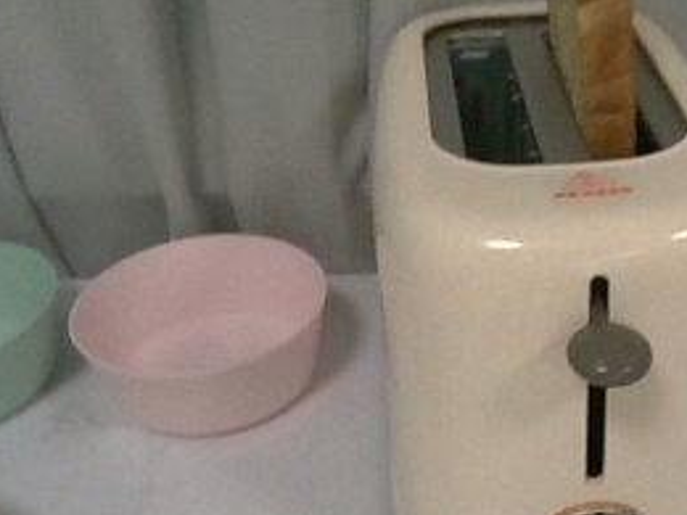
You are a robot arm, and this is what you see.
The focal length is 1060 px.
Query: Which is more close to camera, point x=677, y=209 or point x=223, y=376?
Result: Of point x=677, y=209 and point x=223, y=376, the one in front from the camera's view is point x=677, y=209.
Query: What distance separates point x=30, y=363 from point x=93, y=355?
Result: The distance separating point x=30, y=363 and point x=93, y=355 is roughly 5.4 centimeters.
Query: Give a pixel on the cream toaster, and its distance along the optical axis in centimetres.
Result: x=566, y=320, 30.5 centimeters
